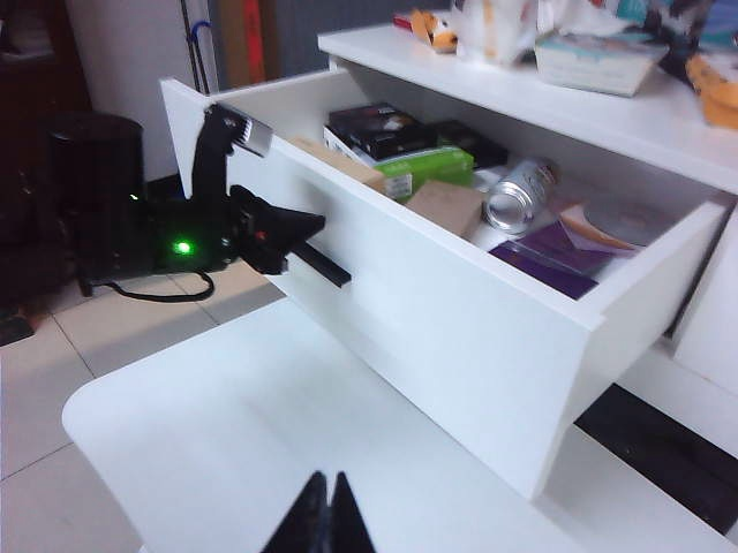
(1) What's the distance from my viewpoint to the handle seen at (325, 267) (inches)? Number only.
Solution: 20.2
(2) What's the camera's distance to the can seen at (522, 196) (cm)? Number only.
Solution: 61.9
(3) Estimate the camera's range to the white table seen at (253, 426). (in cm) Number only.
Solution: 60.8
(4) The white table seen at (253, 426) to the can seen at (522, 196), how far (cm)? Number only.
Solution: 41.4
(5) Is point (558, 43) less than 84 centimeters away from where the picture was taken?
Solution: yes
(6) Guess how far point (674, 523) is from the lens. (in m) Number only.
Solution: 0.532
